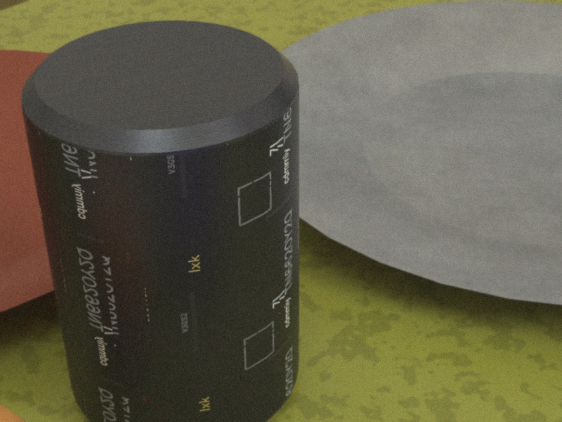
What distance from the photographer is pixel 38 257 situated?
365 mm

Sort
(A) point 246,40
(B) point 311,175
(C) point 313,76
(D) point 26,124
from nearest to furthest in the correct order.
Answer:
(D) point 26,124 → (A) point 246,40 → (B) point 311,175 → (C) point 313,76

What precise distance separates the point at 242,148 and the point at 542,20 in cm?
32.8

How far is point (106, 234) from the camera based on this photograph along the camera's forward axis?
0.248 m

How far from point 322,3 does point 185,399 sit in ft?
1.174

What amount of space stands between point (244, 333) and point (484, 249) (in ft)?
0.414

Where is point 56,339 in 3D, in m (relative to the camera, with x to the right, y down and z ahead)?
(-0.077, 0.044, 0.337)

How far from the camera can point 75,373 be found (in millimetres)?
294

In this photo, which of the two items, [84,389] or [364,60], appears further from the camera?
[364,60]

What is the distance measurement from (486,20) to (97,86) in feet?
1.047

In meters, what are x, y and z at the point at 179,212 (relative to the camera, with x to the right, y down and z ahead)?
(-0.025, 0.000, 0.243)

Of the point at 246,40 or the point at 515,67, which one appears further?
the point at 515,67

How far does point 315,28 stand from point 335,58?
0.073 metres

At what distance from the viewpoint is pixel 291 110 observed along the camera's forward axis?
0.833ft

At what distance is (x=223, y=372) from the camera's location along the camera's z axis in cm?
27.6

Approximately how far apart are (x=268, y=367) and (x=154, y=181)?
7.8cm

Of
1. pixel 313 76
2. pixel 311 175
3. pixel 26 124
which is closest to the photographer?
pixel 26 124

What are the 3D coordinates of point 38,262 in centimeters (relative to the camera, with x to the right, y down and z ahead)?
(-8.9, 1.9, 36.0)

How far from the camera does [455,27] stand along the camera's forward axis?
0.518 meters

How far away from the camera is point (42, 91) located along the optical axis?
0.822 ft

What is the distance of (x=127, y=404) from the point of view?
28.2cm

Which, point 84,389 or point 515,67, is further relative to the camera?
point 515,67

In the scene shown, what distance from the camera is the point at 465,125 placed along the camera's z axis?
0.451 meters
